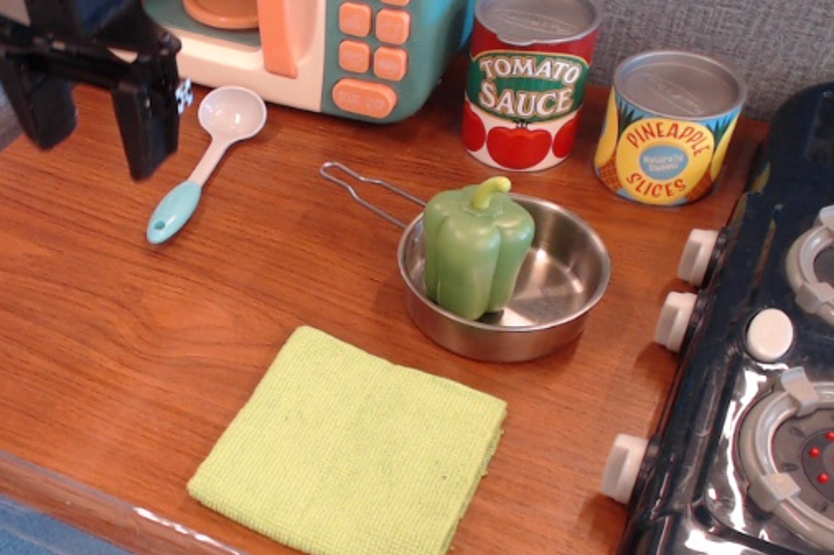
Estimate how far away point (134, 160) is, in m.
0.430
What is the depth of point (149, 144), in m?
0.418
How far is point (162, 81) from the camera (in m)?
0.406
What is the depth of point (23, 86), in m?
0.434
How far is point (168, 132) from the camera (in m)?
0.440
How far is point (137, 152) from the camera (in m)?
0.424
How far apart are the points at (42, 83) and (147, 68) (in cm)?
7.3
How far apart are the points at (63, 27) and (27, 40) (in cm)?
4.3
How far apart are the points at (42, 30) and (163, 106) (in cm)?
5.7
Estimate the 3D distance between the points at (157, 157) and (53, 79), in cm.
6.2
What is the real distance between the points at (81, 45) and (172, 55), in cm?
3.9
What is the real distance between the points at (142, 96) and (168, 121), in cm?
3.7
